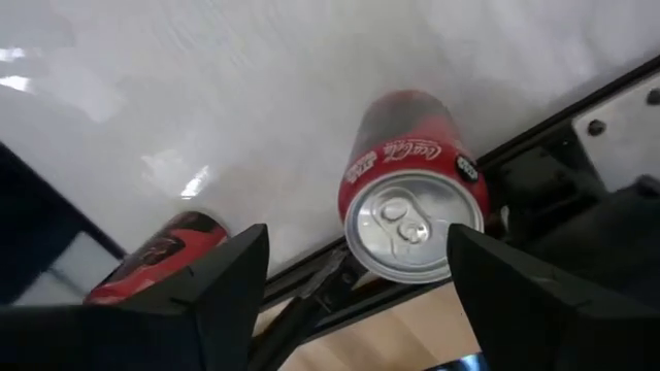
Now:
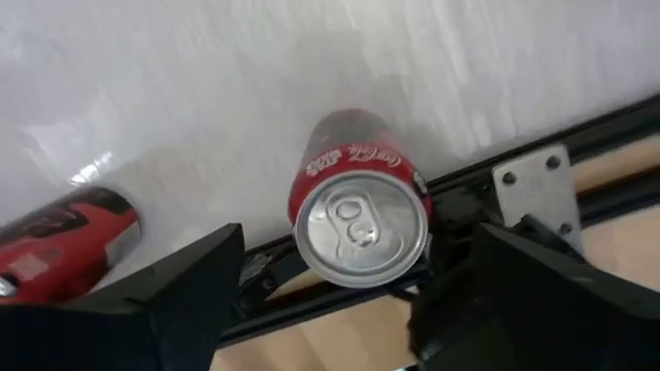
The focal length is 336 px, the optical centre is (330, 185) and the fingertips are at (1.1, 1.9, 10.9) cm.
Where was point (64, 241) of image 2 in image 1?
[169, 265]
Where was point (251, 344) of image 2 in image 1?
[348, 331]
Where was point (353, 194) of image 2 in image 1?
[396, 195]
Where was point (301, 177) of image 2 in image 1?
[344, 185]
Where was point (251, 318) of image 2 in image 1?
[344, 307]
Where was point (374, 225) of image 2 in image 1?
[423, 221]
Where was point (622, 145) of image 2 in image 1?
out of view
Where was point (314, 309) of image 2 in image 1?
[399, 294]
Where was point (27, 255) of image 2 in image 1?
[145, 280]
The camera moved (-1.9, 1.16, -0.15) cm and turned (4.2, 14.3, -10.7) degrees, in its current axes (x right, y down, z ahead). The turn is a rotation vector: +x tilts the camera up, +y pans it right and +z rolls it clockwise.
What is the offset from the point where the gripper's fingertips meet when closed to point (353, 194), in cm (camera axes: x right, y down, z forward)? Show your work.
Same point in image 1: (396, 195)
Lens distortion: small
Corrected for the turn = (396, 195) rotated by (-4.2, -14.3, 10.7) degrees = (307, 224)
Shift in x = 307 - 353 = -46 px
Pixels from centre = 307 - 330 = -23 px
Depth = (focal length × move right - pixels from centre × move ahead) / shift = (336 × (-1.9) - (-23) × (-0.15)) / (-46) = (-638.4 - 3.45) / (-46) = -641.85 / (-46) = 14.0 cm
Right of the camera = (x - centre x) × depth / focal length = (353 - 330) × 14.0 / 336 = 1.0 cm
Down from the camera = (y - centre y) × depth / focal length = (194 - 185) × 14.0 / 336 = 0.4 cm
From the fingertips = (right, down, depth) - fingertips = (1.0, 0.4, 14.0) - (1.1, 1.9, 10.9) = (-0.1, -1.5, 3.1) cm
Between the fingers? no
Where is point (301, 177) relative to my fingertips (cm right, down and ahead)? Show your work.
Same point in image 1: (344, 185)
Lens distortion: small
Corrected for the turn = (344, 185) rotated by (-4.2, -14.3, 10.7) degrees = (257, 205)
Shift in x = 257 - 301 = -44 px
Pixels from centre = 257 - 330 = -73 px
Depth = (focal length × move right - pixels from centre × move ahead) / shift = (336 × (-1.9) - (-73) × (-0.15)) / (-44) = (-638.4 - 10.95) / (-44) = -649.35 / (-44) = 14.8 cm
Right of the camera = (x - centre x) × depth / focal length = (301 - 330) × 14.8 / 336 = -1.3 cm
Down from the camera = (y - centre y) × depth / focal length = (177 - 185) × 14.8 / 336 = -0.4 cm
From the fingertips = (right, down, depth) - fingertips = (-1.3, -0.4, 14.8) - (1.1, 1.9, 10.9) = (-2.4, -2.3, 3.9) cm
Between the fingers? no
